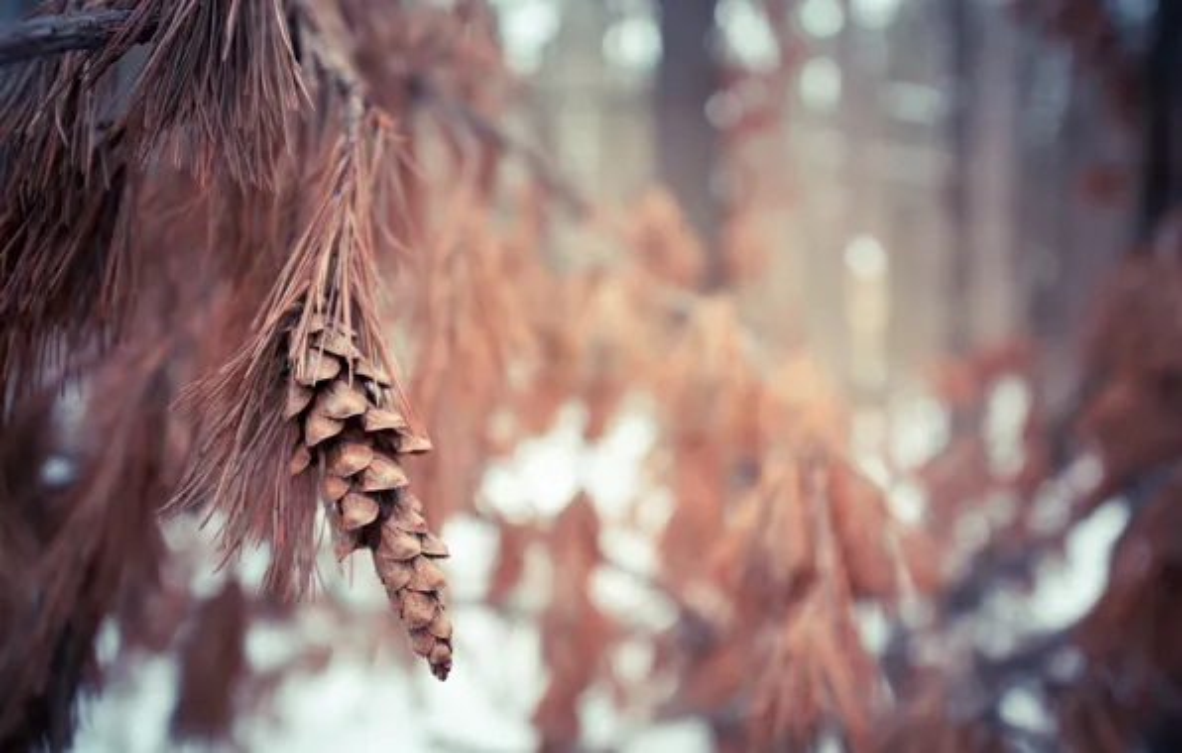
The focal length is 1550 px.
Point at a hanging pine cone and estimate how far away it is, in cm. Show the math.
Position in the image: (369, 480)
Edge pixels: (310, 325), (445, 678)
Apparent size = √((445 − 310)² + (678 − 325)²) = 378 px
Physical size ≈ 12.5 cm
Distance from the camera = focal length × physical size / apparent size = 1550 × 12.5 / 378 = 51.3 cm
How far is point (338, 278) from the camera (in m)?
0.552
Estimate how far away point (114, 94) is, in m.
0.587
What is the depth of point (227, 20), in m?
0.550
